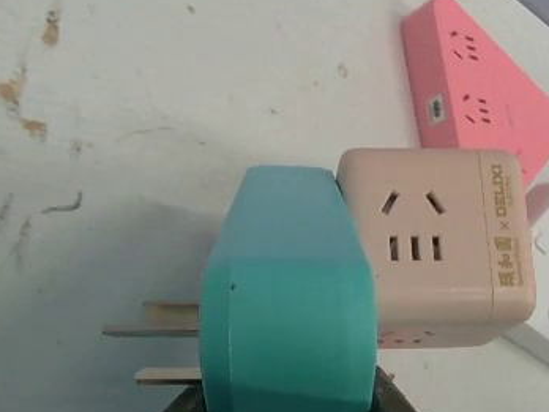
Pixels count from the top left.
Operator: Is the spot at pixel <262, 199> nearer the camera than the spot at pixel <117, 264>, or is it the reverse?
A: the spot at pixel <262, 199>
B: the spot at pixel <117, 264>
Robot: A
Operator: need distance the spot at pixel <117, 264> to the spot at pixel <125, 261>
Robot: 0.3 centimeters
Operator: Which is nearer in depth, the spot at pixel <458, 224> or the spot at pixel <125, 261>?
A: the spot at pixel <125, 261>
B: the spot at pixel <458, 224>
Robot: B
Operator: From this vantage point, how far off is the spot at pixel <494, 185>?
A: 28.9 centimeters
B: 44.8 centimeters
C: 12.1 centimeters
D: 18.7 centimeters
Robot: D
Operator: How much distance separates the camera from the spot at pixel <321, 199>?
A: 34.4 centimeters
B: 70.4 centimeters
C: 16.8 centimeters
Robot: C
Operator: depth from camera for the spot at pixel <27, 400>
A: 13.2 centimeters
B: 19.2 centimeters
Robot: B
